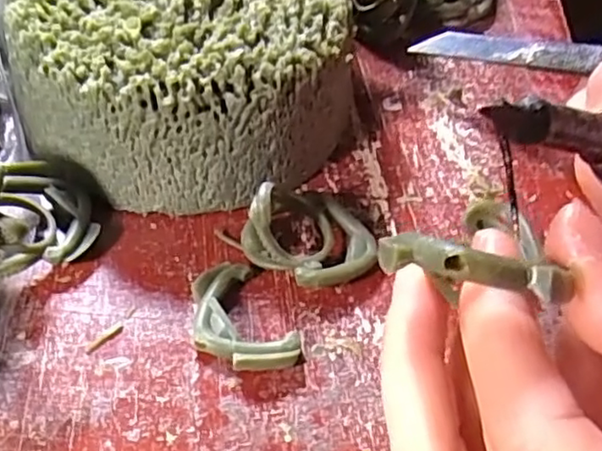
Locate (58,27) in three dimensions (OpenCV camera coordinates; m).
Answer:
(-0.067, -0.054, 0.180)

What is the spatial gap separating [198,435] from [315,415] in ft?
0.10

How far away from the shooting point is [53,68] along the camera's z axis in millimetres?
175

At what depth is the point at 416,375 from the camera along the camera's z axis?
0.423 ft

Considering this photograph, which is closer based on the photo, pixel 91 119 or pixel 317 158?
pixel 91 119

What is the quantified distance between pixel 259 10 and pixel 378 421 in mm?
120

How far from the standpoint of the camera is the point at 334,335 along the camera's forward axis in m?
0.18

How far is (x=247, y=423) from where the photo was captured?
0.16m

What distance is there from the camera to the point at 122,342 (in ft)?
0.55

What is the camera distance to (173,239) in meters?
0.19

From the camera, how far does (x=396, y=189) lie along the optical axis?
21.5cm

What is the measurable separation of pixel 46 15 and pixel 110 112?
35 mm

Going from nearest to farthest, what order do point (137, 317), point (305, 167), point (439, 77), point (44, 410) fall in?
point (44, 410)
point (137, 317)
point (305, 167)
point (439, 77)

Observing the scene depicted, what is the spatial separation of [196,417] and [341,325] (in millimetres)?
48

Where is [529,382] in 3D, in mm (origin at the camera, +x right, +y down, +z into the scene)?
(37, 26, 108)

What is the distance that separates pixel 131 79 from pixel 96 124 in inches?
0.67

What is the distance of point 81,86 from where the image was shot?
17.3 centimetres

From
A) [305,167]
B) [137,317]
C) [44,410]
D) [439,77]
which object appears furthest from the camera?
[439,77]

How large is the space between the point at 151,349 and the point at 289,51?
9.0 cm

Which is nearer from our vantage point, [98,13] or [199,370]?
[199,370]

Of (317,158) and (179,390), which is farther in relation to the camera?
(317,158)

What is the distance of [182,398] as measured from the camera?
0.523 feet

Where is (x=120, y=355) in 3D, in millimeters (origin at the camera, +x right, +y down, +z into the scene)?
(-49, 35, 165)
